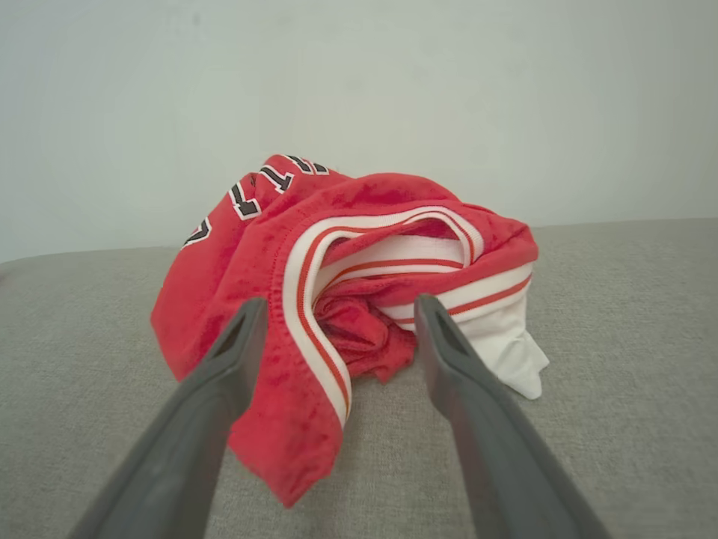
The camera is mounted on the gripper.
[request] Judging by depth only, is the spot at pixel <697, 329> nearer to the viewer than the spot at pixel <311, 19>? Format: JSON
[reply] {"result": true}
[request] Camera-to-spot at pixel <293, 59> range in centimeters? Format: JSON
[reply] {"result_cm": 48.1}
[request] Depth comparison between the spot at pixel <290, 296> and the spot at pixel <136, 71>: which is farther? Format: JSON
[reply] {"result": "spot at pixel <136, 71>"}
[request] Taking depth into account, what's the distance between the spot at pixel <18, 144> and the spot at pixel <697, 329> in centimeters? Format: JSON
[reply] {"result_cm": 90.5}
[request] Depth reading at the spot at pixel <172, 151> in centimeters? Format: JSON
[reply] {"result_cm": 56.7}
[request] I'm wondering how far the spot at pixel <136, 71> is from the spot at pixel <172, 151>. [centimeters] Format: JSON
[reply] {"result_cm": 11.1}
